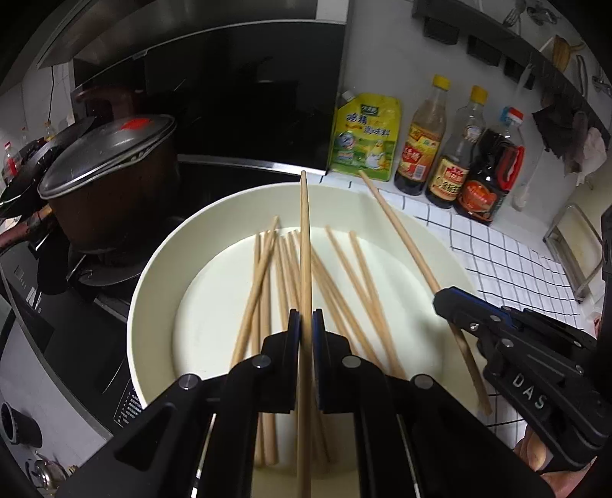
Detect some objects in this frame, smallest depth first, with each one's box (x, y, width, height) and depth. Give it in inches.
1. sauce bottle: [394, 75, 57, 120], 12.8 in
2. sauce bottle: [425, 85, 63, 124], 14.2 in
3. yellow seasoning pouch: [330, 93, 71, 88], 15.8 in

